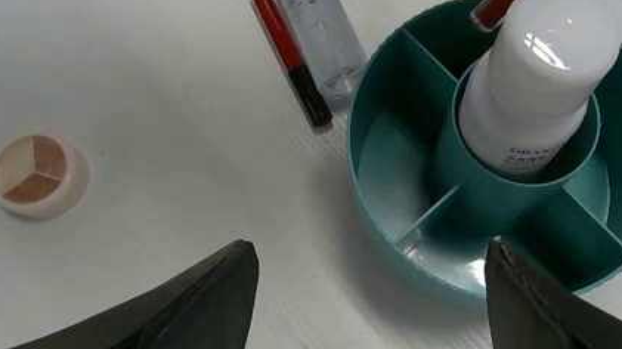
Turn this picture through a full turn: is the round compact at pixel column 42, row 172 then on the right or left of it?
Answer: left
Suppose the right side of the image were blacked out. Would the round compact at pixel column 42, row 172 be hidden?
Answer: no
Would you disagree or agree with calling it a mistake to say the white bottle at pixel column 531, row 87 is left of the gripper from the camera's view?
Answer: agree
Suppose the right side of the image were blacked out. Would the white bottle at pixel column 531, row 87 be hidden?
Answer: yes
If the camera moved only as far as the round compact at pixel column 42, row 172 is away, would it still fall short of the white bottle at pixel column 531, row 87?
Answer: no
